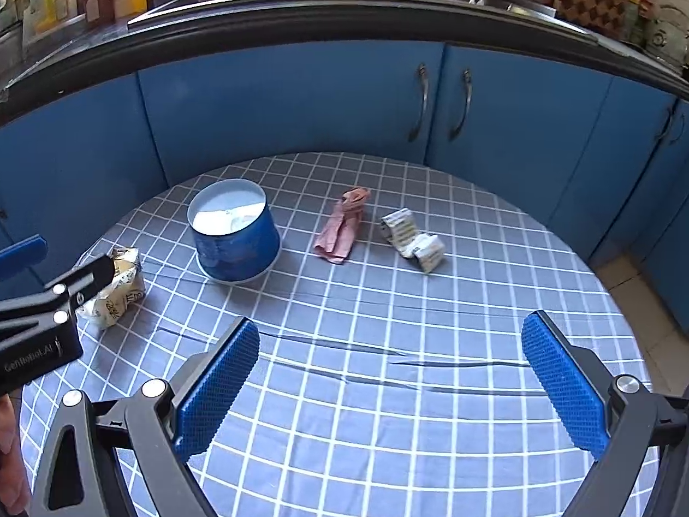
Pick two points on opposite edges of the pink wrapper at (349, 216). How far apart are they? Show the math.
Physical size: about 7.2 cm
Opposite edges: (326, 259), (365, 188)
Apparent size = sqrt((365 - 326)^2 + (259 - 188)^2) = 81 px
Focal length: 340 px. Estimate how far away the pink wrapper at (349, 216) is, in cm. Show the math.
Depth = focal length * physical size / apparent size = 340 * 7.2 / 81 = 30.2 cm
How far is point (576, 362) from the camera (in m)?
0.075
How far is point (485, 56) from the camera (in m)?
0.404
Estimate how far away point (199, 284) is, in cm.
25.8
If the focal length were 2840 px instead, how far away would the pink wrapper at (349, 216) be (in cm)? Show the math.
Depth = focal length * physical size / apparent size = 2840 * 7.2 / 81 = 252.4 cm
